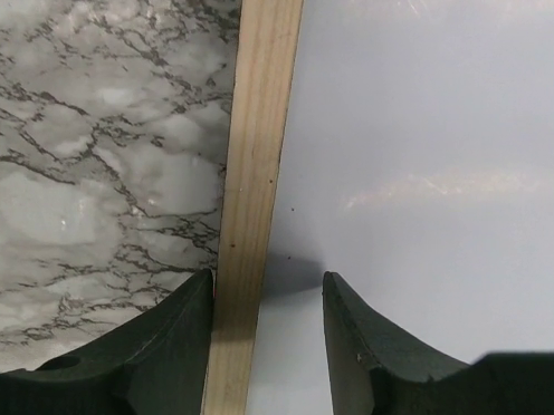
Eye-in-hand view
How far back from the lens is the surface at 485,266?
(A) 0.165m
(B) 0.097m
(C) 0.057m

(A)

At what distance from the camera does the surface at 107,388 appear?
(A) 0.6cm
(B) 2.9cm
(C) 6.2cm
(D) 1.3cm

(C)

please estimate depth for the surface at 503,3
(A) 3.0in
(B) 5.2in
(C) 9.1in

(B)

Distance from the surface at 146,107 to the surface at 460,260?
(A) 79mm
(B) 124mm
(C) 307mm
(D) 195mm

(B)

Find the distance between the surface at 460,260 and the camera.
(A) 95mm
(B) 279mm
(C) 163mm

(C)

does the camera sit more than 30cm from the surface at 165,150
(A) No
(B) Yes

(A)

